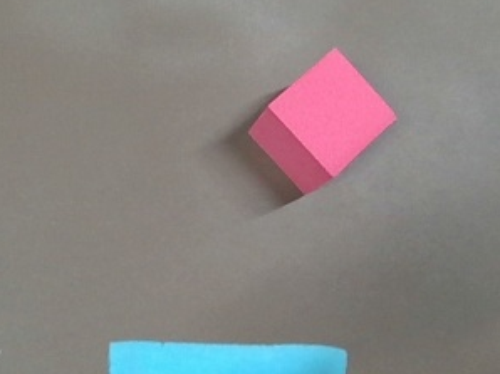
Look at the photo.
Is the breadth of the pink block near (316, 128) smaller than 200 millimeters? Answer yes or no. yes
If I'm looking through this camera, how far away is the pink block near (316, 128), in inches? 15.6 inches
